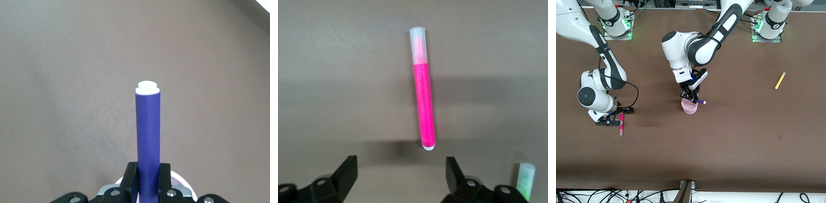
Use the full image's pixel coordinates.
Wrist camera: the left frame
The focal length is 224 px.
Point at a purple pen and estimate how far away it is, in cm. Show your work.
Location: (148, 142)
Endpoints: (137, 154), (159, 154)
Apparent span = 159 - 137 = 22 px
Physical span: about 1.4 cm
Distance from the camera = focal length * physical span / apparent span = 224 * 1.4 / 22 = 14.3 cm
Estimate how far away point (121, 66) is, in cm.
35.1
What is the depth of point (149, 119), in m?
0.137
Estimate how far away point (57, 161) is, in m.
0.274
